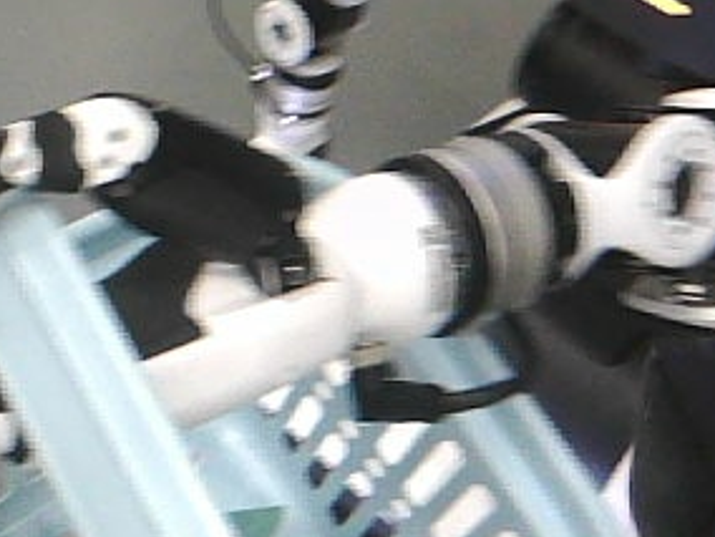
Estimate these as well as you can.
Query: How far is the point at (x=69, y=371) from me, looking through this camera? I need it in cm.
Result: 30.8 centimeters.
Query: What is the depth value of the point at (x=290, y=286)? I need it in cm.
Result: 34.5 centimeters.
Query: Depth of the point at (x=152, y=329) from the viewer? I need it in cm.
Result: 32.9 centimeters.
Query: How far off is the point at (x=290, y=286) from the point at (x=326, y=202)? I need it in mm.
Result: 42 millimeters.
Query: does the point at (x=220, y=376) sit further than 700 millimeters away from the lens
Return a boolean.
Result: False
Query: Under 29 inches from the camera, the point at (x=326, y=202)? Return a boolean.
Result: True
